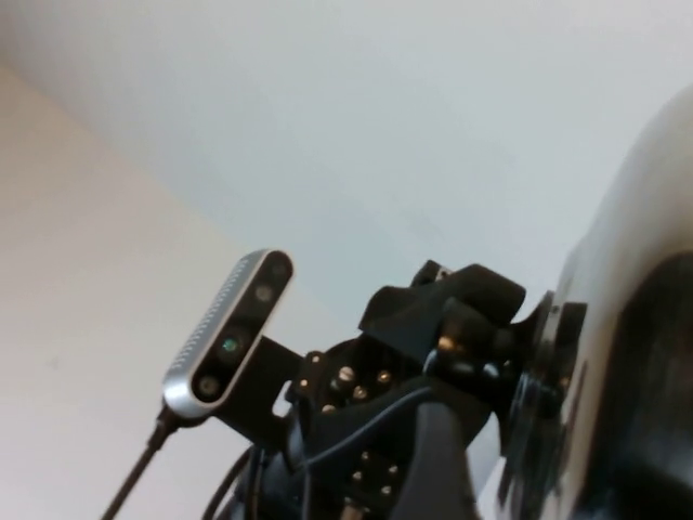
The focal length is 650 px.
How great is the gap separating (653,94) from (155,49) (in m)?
0.784

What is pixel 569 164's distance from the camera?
2.586 feet

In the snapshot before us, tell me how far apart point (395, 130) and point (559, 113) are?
24.3cm

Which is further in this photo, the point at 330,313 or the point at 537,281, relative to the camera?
the point at 330,313

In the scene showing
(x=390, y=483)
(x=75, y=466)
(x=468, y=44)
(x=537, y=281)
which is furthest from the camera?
(x=75, y=466)

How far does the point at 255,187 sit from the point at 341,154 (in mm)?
296

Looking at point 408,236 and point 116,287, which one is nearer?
point 408,236

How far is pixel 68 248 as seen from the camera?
1358mm

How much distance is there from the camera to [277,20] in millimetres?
878

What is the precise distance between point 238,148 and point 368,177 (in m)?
0.291

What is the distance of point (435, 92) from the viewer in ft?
2.695

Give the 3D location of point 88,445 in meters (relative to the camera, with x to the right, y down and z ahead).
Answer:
(-0.494, 0.331, 1.279)

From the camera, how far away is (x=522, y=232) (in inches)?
36.58

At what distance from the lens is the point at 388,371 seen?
276 millimetres

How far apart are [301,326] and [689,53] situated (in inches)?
36.23

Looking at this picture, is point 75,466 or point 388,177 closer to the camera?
point 388,177

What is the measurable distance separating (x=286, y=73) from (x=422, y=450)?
920 mm

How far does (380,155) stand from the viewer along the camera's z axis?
38.40 inches

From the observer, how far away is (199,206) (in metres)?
1.515

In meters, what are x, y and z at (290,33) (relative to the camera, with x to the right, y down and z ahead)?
(-0.072, -0.323, 0.885)

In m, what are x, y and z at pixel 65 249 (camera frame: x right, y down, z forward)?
(-0.571, -0.050, 1.356)

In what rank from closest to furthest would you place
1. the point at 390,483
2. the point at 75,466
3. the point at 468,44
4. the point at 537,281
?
the point at 390,483
the point at 468,44
the point at 537,281
the point at 75,466

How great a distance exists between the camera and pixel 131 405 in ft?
4.306
